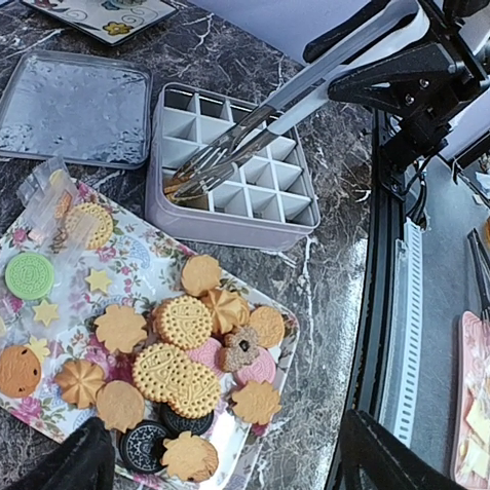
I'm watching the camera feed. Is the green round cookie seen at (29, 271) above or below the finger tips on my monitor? above
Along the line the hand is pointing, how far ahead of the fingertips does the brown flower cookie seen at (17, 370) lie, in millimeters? 114
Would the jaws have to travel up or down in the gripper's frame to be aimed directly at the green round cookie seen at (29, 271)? down
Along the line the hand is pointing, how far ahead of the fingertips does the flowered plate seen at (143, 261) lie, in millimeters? 237
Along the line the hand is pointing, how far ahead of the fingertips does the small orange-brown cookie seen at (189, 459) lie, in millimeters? 96
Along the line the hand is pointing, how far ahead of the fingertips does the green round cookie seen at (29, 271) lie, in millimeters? 180
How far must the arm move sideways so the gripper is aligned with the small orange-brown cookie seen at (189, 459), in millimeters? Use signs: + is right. -28
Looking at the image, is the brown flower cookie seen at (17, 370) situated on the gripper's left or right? left
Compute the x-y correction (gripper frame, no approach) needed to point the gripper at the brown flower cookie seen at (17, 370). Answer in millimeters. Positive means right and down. -164, 98
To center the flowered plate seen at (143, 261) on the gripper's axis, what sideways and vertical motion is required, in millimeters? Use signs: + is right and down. -78, 60
